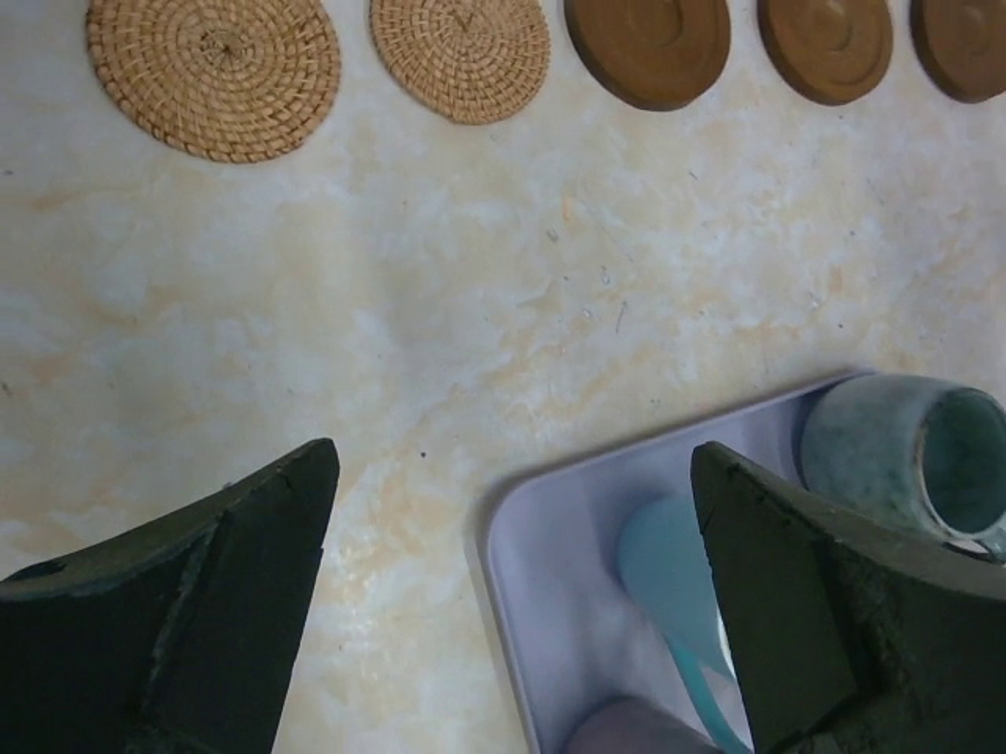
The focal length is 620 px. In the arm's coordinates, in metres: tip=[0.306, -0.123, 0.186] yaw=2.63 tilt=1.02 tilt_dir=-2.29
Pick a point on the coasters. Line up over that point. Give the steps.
Coasters: pixel (214, 71)
Where the gripper would land: (413, 454)
Error right in the image ≈ -0.098 m
Error up in the image ≈ 0.179 m
Image right, in the arm's axes = (cos(yaw), sin(yaw)) = (cos(2.63), sin(2.63)) = (-0.872, 0.490)
Image up, in the arm's axes = (-sin(yaw), cos(yaw)) = (-0.490, -0.872)
Move = error right × image right + error up × image up = -0.098 × (-0.872, 0.490) + 0.179 × (-0.490, -0.872) = (-0.002, -0.204) m
Target = tip + move = (0.306, -0.123) + (-0.002, -0.204) = (0.304, -0.327) m
Distance to move = √((-0.002)² + (-0.204)²) = 0.204 m
Lined up to begin with (within 0.02 m)? 0.204 ≥ 0.02, so no
